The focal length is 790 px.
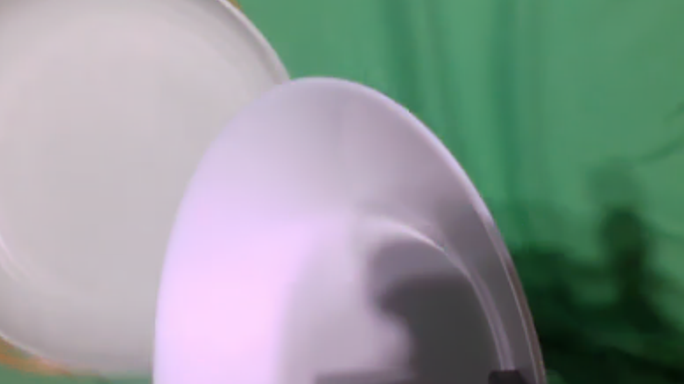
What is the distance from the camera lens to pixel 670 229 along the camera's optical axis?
0.444 metres

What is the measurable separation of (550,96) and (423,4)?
8.7 cm

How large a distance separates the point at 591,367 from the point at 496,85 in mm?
170

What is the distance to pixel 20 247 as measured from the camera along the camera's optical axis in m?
0.423

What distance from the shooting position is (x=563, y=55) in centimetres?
43.9

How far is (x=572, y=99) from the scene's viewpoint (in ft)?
1.445

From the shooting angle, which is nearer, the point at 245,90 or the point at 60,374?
the point at 245,90

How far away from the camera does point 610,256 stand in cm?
44.4

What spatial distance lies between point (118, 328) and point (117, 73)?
0.132 meters

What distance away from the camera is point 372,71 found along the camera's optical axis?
440mm

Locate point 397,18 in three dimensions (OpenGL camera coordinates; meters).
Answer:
(0.031, 0.095, -0.439)

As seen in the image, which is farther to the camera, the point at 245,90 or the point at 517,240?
the point at 517,240

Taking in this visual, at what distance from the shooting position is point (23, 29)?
1.384 ft

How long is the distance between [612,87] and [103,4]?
0.908 ft

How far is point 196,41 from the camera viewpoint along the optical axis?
1.371 feet

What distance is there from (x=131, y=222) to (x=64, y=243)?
3.5 centimetres

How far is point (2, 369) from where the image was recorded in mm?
447

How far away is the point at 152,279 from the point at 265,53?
13.4cm

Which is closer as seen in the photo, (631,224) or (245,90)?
(245,90)

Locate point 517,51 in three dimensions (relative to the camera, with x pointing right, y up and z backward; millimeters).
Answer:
(97, 78, -439)

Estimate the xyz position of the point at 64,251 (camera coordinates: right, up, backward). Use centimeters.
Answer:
(-14.4, -3.1, -42.5)
